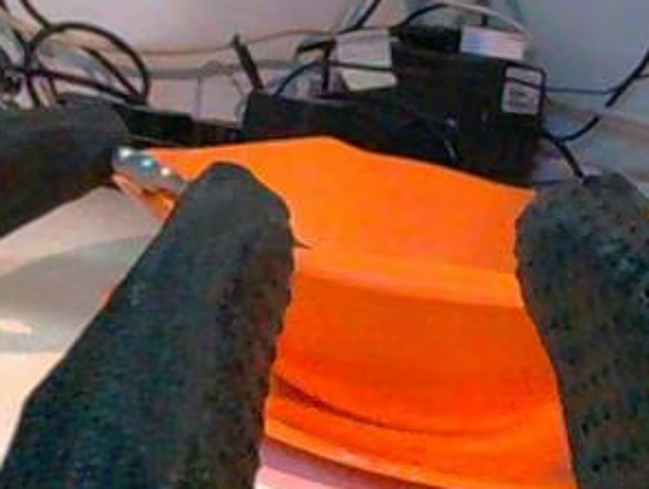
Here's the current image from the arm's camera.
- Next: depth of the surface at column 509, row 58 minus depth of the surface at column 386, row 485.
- 421 mm
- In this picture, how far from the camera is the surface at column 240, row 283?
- 83 mm
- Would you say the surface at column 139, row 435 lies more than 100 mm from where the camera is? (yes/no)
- no
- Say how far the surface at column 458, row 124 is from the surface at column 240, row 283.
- 579 mm
